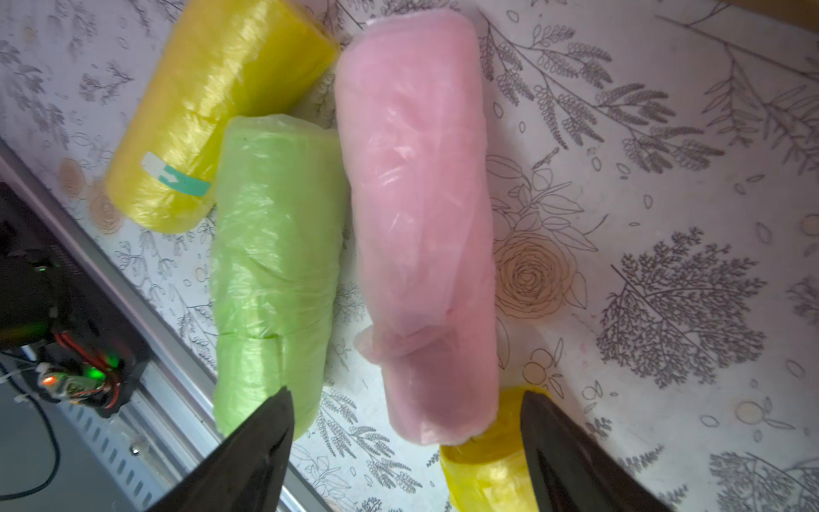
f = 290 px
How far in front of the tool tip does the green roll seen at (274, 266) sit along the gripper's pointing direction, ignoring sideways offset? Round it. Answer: 4 centimeters.
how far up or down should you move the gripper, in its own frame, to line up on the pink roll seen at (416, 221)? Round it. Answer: Up: 5 centimeters.
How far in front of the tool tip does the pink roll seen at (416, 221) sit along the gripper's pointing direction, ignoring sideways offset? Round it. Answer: 3 centimeters.
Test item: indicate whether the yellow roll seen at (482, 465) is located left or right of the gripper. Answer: Right.
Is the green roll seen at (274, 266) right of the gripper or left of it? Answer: Left.
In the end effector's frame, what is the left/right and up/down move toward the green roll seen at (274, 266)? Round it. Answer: Left: 5 centimeters; up: 3 centimeters.
